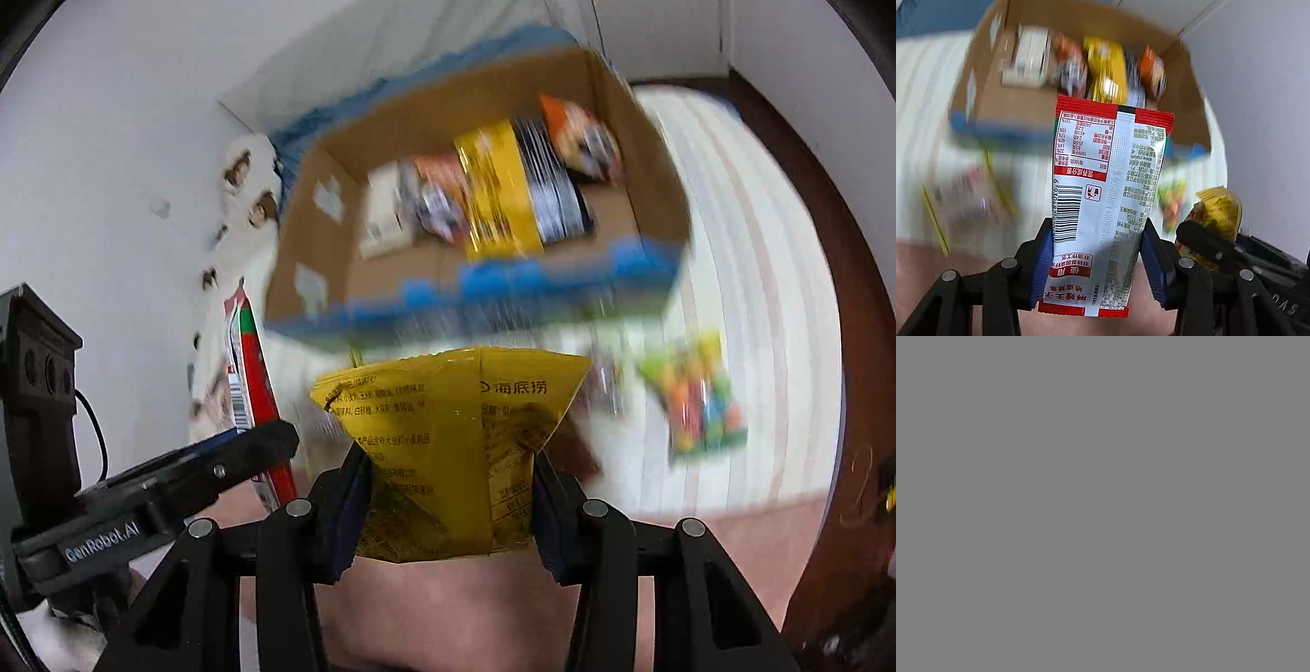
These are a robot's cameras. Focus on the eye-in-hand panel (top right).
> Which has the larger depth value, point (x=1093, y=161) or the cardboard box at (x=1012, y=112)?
The cardboard box at (x=1012, y=112).
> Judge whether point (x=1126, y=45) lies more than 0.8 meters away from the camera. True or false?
False.
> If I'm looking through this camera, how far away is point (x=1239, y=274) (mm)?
62 millimeters.
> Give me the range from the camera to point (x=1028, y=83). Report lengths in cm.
26.0 centimeters.
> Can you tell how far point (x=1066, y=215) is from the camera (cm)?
9.9 centimeters.
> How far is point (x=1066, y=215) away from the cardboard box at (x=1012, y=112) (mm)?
198 millimeters.
